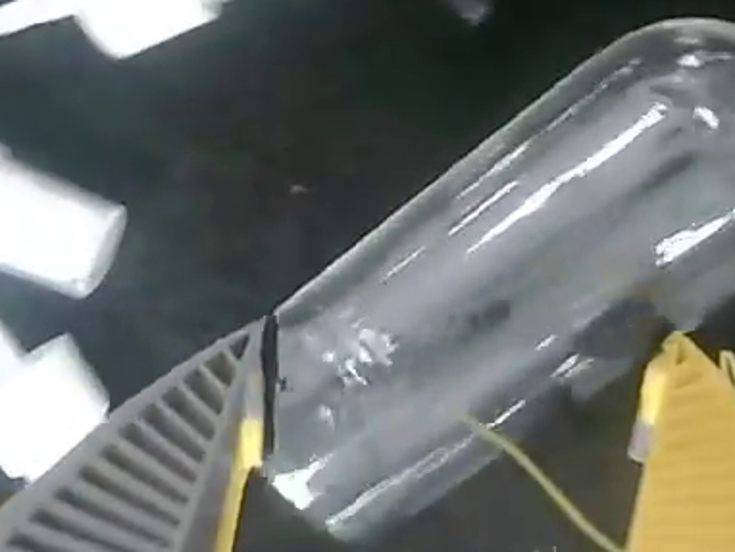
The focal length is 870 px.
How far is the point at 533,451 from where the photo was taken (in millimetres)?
184

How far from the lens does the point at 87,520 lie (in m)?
0.092

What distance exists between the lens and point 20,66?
0.573 ft

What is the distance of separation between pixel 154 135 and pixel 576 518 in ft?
0.387

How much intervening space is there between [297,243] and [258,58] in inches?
1.47

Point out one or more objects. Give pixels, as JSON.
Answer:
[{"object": "bottle", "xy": [599, 239]}]

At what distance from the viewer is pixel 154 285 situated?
0.186 metres

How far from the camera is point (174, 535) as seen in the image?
0.307 ft

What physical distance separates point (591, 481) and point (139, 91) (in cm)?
12.2

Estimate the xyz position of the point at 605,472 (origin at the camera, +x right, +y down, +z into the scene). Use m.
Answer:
(0.049, 0.040, 0.183)

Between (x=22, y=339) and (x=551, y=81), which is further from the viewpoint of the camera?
(x=22, y=339)

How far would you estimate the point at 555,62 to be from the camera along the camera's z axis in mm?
154

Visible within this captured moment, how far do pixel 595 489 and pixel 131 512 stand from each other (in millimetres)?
117

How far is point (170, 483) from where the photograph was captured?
10.0 centimetres

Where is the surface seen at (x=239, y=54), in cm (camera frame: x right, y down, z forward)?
(-2.4, -4.2, 16.3)

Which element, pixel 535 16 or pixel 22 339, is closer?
pixel 535 16

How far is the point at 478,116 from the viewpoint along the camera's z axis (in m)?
0.160
